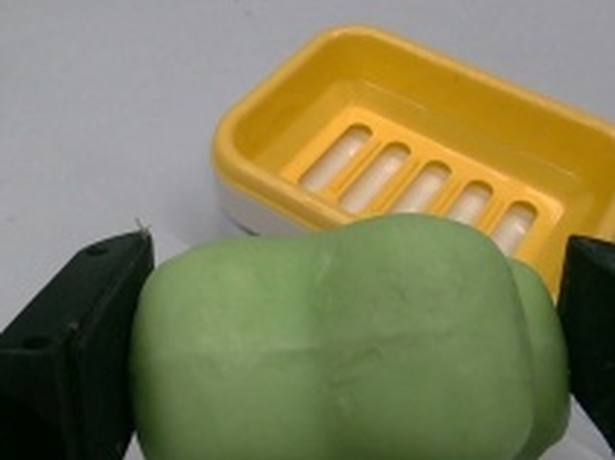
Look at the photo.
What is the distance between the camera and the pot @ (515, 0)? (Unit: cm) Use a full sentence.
This image doesn't seem to have a pot in it.

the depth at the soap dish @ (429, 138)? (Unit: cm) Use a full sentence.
Looking through the camera, the soap dish @ (429, 138) is about 24.9 cm away.

